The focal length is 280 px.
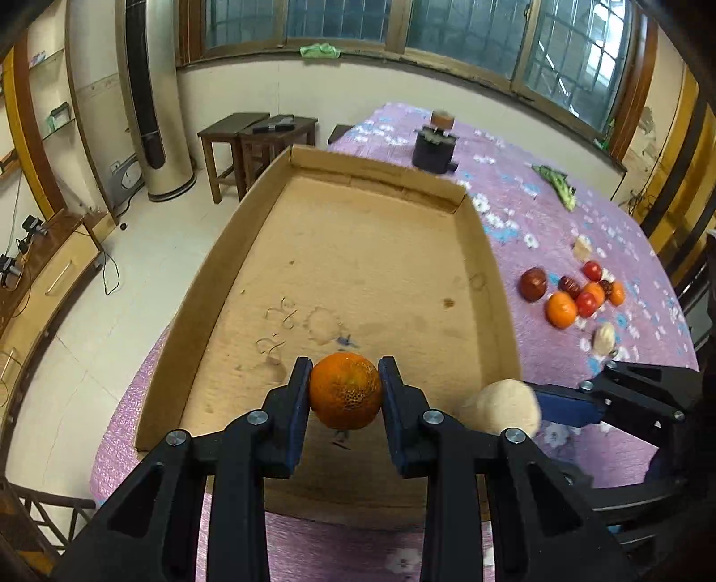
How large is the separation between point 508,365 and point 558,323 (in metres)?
0.104

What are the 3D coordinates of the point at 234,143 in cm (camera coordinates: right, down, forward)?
(-53.8, -73.6, 112.9)

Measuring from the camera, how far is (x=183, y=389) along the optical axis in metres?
0.134

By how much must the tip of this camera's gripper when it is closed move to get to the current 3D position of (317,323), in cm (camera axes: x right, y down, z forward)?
(-1.8, -1.5, 5.1)

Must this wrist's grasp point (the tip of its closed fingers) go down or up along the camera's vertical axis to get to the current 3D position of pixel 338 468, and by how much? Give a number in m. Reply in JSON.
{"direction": "down", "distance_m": 0.061}

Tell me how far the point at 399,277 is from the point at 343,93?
4.453 feet

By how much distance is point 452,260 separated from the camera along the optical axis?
9.68 inches

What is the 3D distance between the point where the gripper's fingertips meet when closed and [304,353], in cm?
4.5

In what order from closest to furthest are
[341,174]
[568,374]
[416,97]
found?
[568,374]
[341,174]
[416,97]

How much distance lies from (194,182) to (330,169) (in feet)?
5.921

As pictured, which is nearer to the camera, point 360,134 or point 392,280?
point 392,280

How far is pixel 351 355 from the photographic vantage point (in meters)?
0.111

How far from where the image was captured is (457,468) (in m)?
0.055

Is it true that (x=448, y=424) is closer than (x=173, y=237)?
Yes

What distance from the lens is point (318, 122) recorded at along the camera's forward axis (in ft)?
4.251

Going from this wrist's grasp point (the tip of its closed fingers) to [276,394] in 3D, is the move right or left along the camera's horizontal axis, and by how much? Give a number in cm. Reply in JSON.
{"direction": "left", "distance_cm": 2.4}

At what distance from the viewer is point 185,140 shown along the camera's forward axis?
153.1 centimetres

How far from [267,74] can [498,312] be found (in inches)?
63.70

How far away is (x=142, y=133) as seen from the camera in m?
1.085

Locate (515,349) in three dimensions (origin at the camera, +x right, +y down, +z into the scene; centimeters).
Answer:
(11.4, 3.7, 15.5)

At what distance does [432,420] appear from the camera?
76 mm

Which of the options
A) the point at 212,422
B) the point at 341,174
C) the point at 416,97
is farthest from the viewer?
the point at 416,97

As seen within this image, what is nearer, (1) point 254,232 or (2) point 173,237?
(1) point 254,232

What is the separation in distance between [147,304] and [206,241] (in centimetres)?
45.4

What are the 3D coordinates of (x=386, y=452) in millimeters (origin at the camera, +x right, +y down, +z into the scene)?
(24, 90, 138)

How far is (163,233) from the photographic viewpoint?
4.271 ft

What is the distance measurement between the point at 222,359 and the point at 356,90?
1.423m
